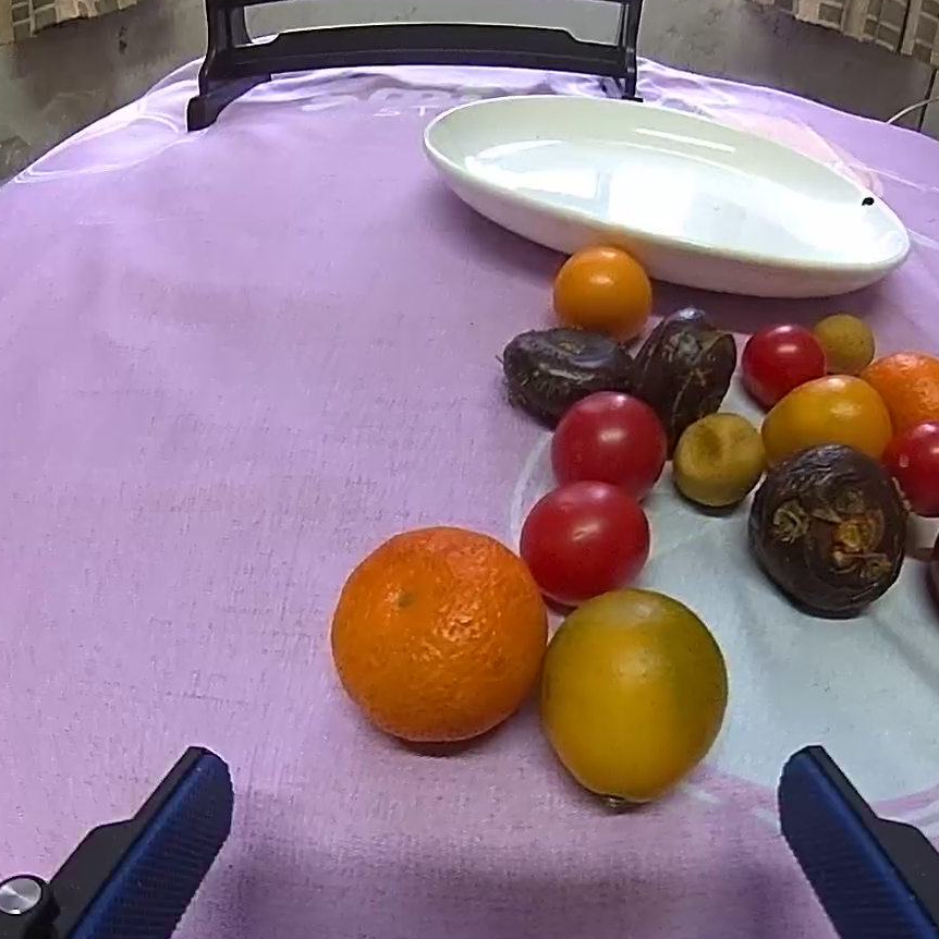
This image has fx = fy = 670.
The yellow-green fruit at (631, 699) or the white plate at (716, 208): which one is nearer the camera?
The yellow-green fruit is nearer.
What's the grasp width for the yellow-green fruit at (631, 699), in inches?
1.4 inches or so.
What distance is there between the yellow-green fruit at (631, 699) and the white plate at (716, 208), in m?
About 0.307 meters, straight-line.
